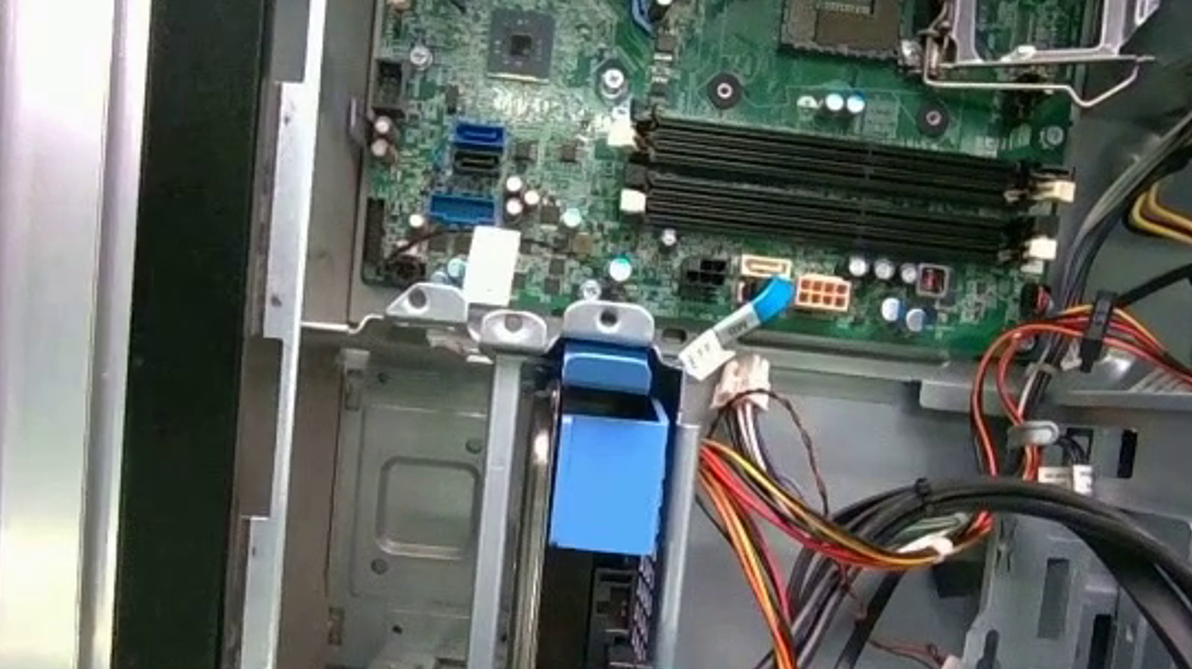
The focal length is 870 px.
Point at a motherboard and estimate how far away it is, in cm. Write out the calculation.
Location: (686, 101)
Edges: (370, 102), (1065, 143)
Span in the image = √((1065 − 370)² + (143 − 102)²) = 696 px
Actual span ≈ 24.9 cm
Distance from the camera = focal length × actual span ÷ span in the image = 870 × 24.9 ÷ 696 = 31.1 cm
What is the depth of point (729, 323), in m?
0.263
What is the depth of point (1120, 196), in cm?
30.3
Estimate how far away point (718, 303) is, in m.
0.314
